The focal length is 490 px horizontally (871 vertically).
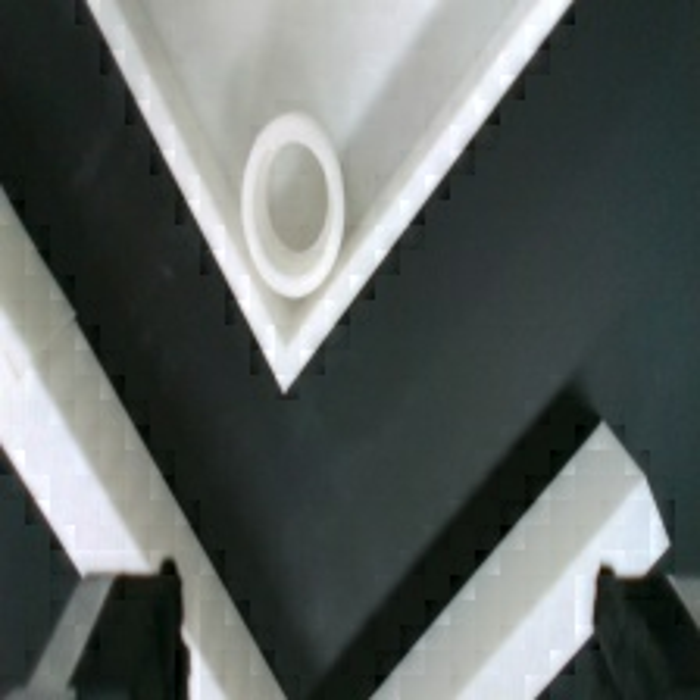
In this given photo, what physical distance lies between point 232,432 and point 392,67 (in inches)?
3.89

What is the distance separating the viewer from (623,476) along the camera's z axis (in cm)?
18.4

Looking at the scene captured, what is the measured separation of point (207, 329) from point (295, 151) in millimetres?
51

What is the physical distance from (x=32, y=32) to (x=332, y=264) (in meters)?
0.112

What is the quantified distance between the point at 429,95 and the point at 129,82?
3.84 inches

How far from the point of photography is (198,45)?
0.554ft

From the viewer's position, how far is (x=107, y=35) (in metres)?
0.144

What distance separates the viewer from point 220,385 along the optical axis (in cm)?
19.2

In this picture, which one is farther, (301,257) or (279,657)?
(279,657)

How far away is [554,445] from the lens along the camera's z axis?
20.3cm

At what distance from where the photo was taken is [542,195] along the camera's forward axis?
186 millimetres

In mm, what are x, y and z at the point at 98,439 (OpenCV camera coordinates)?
(-90, 19, 175)

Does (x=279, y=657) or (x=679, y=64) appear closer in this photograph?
(x=679, y=64)

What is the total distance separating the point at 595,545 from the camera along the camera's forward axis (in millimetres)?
181

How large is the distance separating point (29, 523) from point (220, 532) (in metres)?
0.077

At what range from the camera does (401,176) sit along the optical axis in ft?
0.536

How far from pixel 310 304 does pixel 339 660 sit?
3.98 inches

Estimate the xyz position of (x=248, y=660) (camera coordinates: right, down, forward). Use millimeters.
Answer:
(-43, 72, 200)

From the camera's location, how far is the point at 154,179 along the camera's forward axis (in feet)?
0.584

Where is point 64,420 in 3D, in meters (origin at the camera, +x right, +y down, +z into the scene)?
(-0.097, 0.014, 0.166)

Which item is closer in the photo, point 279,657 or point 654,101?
point 654,101
